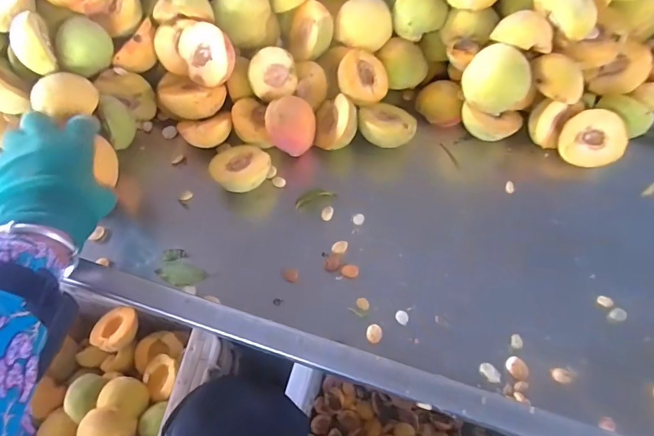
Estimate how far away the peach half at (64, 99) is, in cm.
43.4
